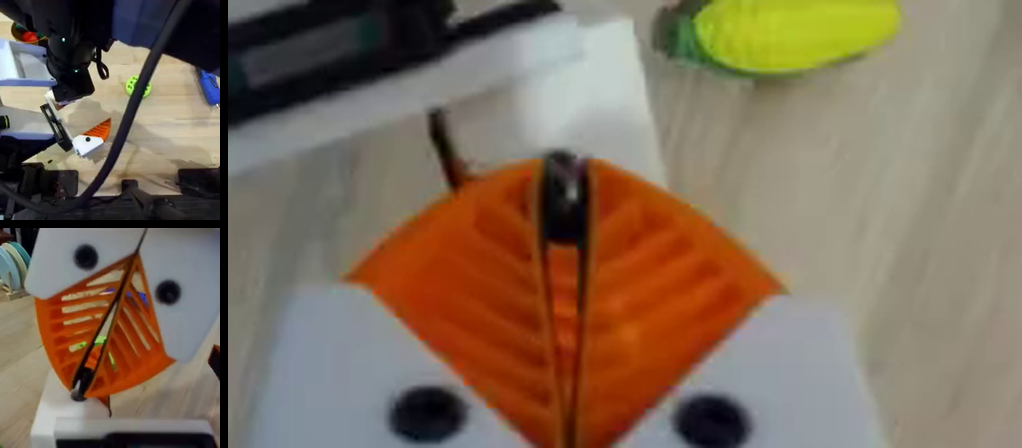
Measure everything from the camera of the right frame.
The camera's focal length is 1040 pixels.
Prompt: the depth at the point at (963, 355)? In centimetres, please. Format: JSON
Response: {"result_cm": 48.8}

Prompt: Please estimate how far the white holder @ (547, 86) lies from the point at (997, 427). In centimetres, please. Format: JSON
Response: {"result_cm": 38.5}

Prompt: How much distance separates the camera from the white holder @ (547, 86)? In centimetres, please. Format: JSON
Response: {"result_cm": 19.8}

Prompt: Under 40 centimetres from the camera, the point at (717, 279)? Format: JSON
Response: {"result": true}

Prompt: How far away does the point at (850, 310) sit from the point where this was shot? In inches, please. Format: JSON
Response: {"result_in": 18.1}

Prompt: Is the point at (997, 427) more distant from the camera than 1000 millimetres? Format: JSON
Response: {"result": false}

